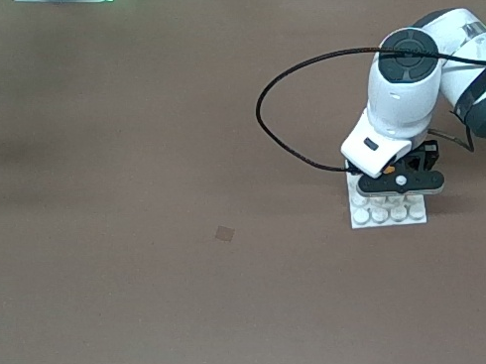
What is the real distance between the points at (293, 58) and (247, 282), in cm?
43.5
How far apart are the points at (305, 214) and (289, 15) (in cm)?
40.1
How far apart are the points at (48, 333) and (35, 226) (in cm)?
19.1
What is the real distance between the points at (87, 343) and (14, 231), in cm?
24.3
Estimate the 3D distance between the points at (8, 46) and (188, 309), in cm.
63.3
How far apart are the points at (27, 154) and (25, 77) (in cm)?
15.8
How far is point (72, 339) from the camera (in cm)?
105.1
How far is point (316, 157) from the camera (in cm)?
116.0
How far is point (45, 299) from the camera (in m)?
1.07
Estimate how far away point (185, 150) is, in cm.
116.3
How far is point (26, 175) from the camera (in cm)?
114.7
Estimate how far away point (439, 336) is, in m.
1.05
